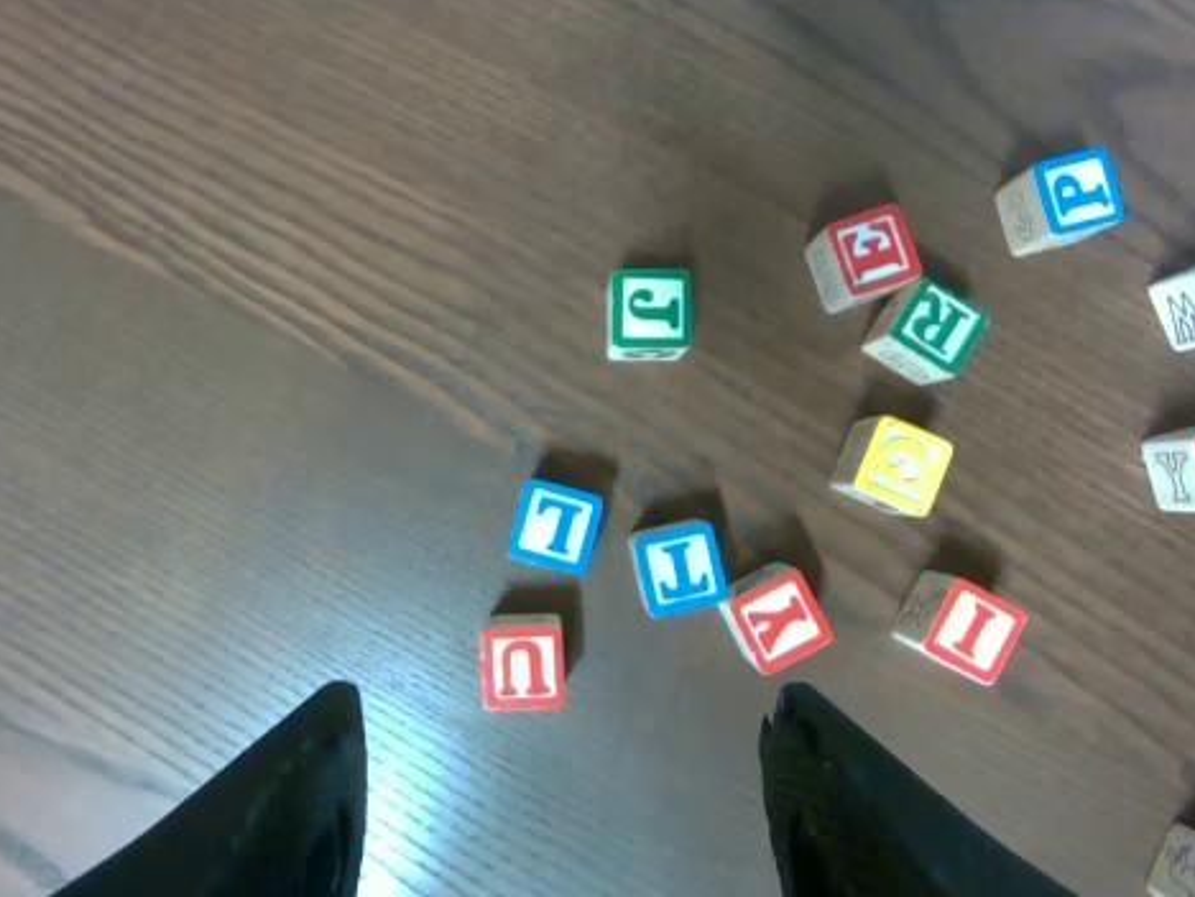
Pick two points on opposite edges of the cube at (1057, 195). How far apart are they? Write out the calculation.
Actual size: about 3.3 cm
Edges: (1046, 161), (1072, 241)
Size in pixels = sqrt((1072 - 1046)^2 + (241 - 161)^2) = 84 px
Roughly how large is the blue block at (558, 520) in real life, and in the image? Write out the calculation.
Actual size: about 3.0 cm
Edges: (546, 568), (566, 489)
Size in pixels = sqrt((566 - 546)^2 + (568 - 489)^2) = 81 px
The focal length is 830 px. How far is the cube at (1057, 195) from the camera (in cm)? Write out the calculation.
Depth = focal length * actual size / size in pixels = 830 * 3.3 / 84 = 32.6 cm
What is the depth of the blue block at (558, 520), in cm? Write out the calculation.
Depth = focal length * actual size / size in pixels = 830 * 3.0 / 81 = 30.7 cm
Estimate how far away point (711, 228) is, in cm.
34.7
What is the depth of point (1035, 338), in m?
0.344
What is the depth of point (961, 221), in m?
0.347
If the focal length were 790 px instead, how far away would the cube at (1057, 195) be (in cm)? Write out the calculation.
Depth = focal length * actual size / size in pixels = 790 * 3.3 / 84 = 31.0 cm
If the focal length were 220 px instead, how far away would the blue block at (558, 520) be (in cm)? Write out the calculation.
Depth = focal length * actual size / size in pixels = 220 * 3.0 / 81 = 8.1 cm
